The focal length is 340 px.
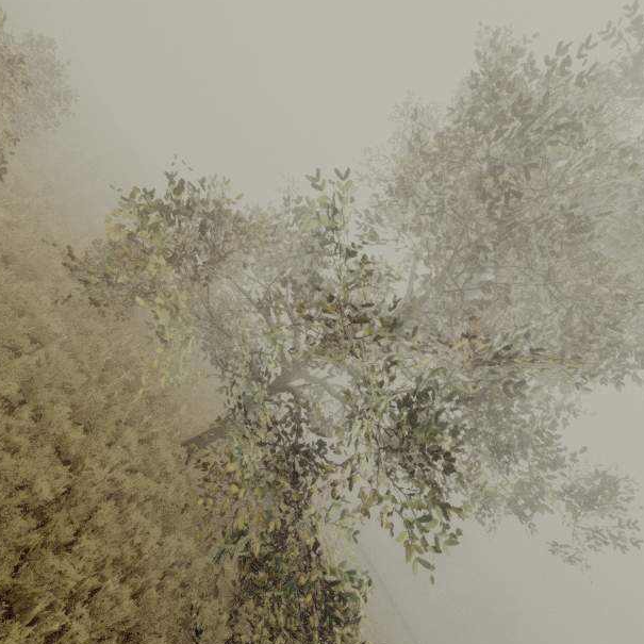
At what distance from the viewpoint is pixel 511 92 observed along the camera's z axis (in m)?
5.06

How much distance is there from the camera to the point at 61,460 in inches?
268

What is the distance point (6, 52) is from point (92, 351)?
6.83 meters

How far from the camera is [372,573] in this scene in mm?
32870

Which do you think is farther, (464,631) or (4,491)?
(464,631)

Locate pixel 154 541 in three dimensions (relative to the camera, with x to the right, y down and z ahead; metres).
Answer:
(-3.37, 4.42, 7.00)

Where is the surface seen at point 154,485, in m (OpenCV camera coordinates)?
(-4.07, 3.99, 8.45)

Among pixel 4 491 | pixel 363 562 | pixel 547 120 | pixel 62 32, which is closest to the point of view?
pixel 547 120

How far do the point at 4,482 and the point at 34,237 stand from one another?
24.8 feet

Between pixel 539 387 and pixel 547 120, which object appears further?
pixel 539 387

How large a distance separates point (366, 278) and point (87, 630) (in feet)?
21.8

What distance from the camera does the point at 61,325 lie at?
26.8 ft

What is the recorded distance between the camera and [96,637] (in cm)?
524

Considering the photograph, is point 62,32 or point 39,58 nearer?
point 39,58

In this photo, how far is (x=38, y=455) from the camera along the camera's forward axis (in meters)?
5.90

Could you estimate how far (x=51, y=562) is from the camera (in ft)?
15.8

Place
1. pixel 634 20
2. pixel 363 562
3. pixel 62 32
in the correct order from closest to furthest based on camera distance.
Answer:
pixel 634 20, pixel 363 562, pixel 62 32

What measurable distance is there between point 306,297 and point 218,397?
11.9 m

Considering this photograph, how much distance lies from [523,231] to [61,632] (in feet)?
31.3

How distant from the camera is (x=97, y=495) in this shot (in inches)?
257

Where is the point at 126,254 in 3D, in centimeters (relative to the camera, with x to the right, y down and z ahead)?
(-391, -135, 685)
